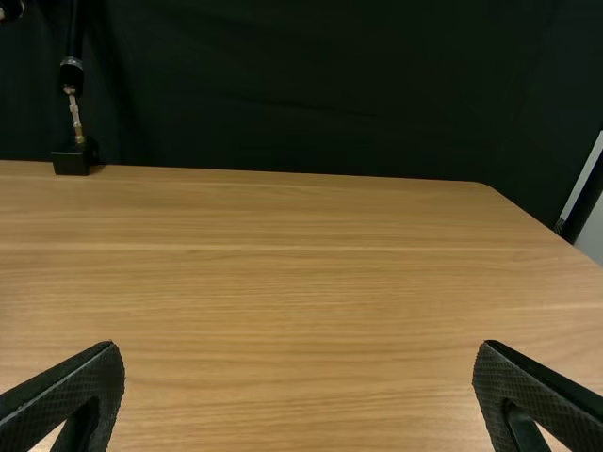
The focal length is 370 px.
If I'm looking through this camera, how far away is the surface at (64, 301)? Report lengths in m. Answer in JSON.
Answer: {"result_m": 0.320}
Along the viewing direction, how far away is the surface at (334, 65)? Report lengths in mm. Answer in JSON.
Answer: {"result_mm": 634}
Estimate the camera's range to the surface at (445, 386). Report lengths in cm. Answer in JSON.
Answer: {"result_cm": 28.3}
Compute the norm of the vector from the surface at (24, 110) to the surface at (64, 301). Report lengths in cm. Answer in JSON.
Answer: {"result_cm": 46.1}
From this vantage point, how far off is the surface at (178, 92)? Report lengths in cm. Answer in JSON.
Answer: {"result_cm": 63.8}
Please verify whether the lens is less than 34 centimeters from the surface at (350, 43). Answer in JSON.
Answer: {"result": false}
